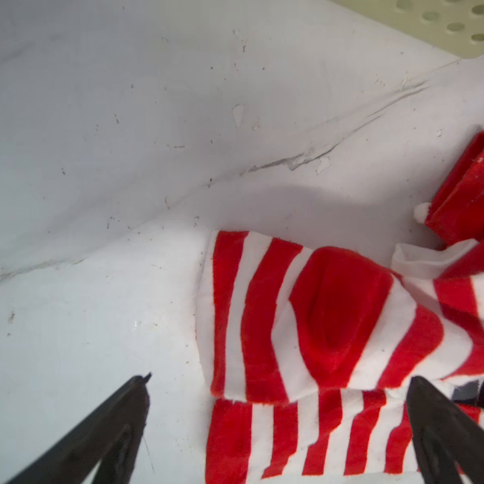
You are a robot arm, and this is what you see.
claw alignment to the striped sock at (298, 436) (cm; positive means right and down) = (+1.1, +9.7)
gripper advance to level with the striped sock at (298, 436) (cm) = 4.0
